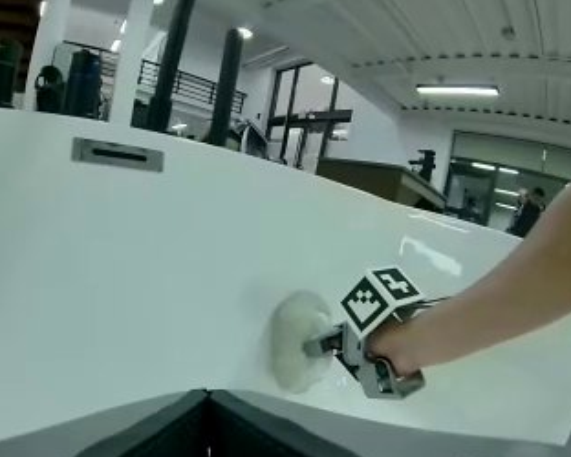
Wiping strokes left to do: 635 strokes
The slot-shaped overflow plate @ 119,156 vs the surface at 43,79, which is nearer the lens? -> slot-shaped overflow plate @ 119,156
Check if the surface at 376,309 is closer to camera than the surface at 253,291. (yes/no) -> yes
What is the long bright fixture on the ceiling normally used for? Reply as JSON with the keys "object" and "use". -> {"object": "ceiling light", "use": "lighting the room"}
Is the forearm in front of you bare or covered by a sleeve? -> The forearm that can be seen is bare.
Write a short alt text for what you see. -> An arm reaches across a glossy white curved surface with a tool bearing black-and-white markers, pressed against a pale rounded object.
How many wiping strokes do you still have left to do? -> I have 635 strokes left to do.
